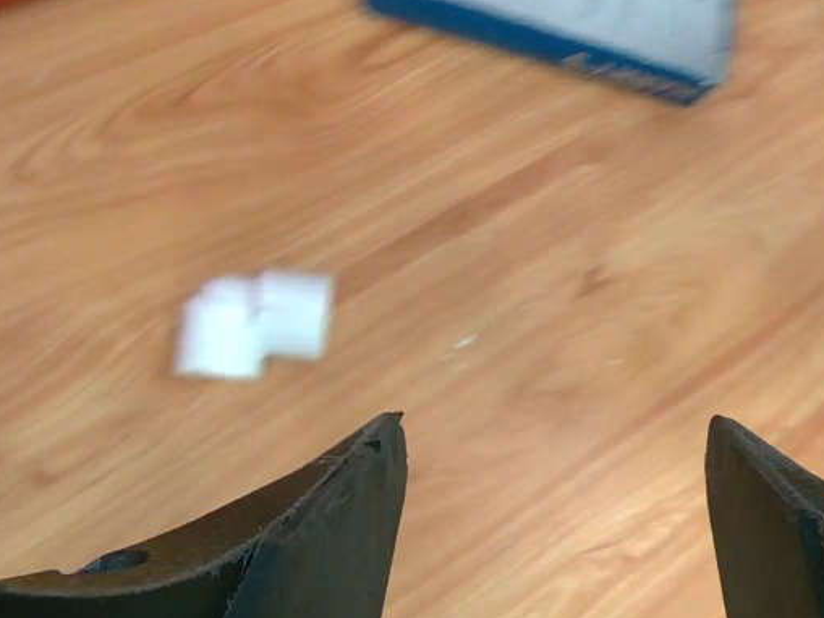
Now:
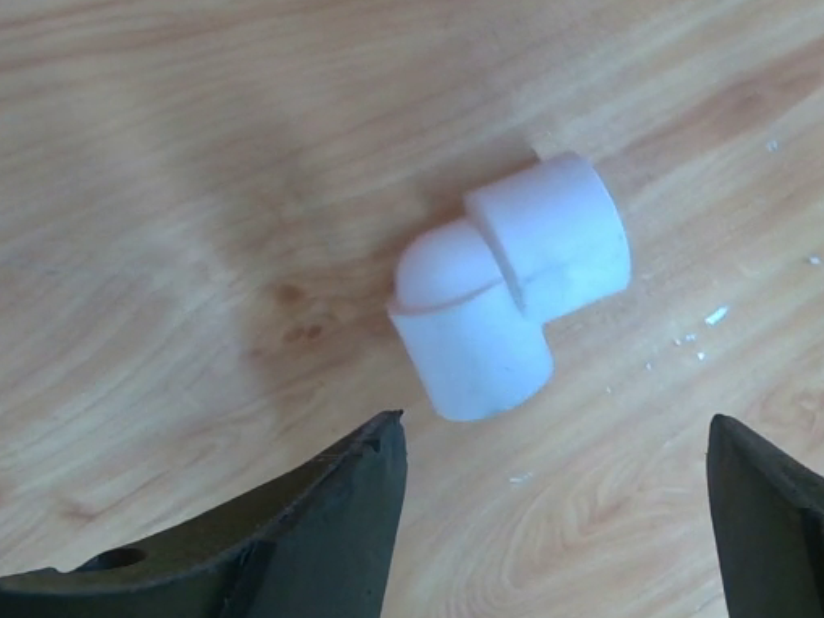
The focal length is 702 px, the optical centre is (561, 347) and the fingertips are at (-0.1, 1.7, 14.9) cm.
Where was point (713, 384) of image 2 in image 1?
[473, 385]
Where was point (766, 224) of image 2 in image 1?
[490, 283]
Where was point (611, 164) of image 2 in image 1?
[382, 253]
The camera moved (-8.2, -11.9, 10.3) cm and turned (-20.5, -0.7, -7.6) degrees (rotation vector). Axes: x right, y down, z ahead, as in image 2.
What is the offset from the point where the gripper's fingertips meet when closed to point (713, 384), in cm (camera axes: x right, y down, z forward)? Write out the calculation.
In image 1: (473, 385)
Lens distortion: small
With the camera's turn undone = (473, 385) rotated by (20.5, 0.7, 7.6) degrees = (491, 116)
Shift in y = 116 - 384 = -268 px
Pixels from centre = 116 - 347 = -231 px
Depth = (focal length * move down - pixels from centre * move ahead) / shift = (702 * (-11.9) - (-231) * 10.3) / (-268) = (-8353.8 - (-2379.3)) / (-268) = -5974.5 / (-268) = 22.3 cm
Right of the camera = (x - centre x) * depth / focal length = (713 - 561) * 22.3 / 702 = 4.8 cm
Down from the camera = (y - centre y) * depth / focal length = (384 - 347) * 22.3 / 702 = 1.2 cm
Offset = (right, down, depth) - fingertips = (4.8, 1.2, 22.3) - (-0.1, 1.7, 14.9) = (4.9, -0.5, 7.4) cm
Between the fingers? no
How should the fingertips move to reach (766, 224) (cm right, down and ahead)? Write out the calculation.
In image 1: (490, 283)
Lens distortion: small
With the camera's turn undone = (490, 283) rotated by (20.5, 0.7, 7.6) degrees = (520, 0)
Shift in x = 520 - 766 = -246 px
Pixels from centre = 520 - 561 = -41 px
Depth = (focal length * move right - pixels from centre * move ahead) / shift = (702 * (-8.2) - (-41) * 10.3) / (-246) = (-5756.4 - (-422.3)) / (-246) = -5334.1 / (-246) = 21.7 cm
Right of the camera = (x - centre x) * depth / focal length = (766 - 561) * 21.7 / 702 = 6.3 cm
Down from the camera = (y - centre y) * depth / focal length = (224 - 347) * 21.7 / 702 = -3.8 cm
Offset = (right, down, depth) - fingertips = (6.3, -3.8, 21.7) - (-0.1, 1.7, 14.9) = (6.4, -5.5, 6.8) cm
Between the fingers? no
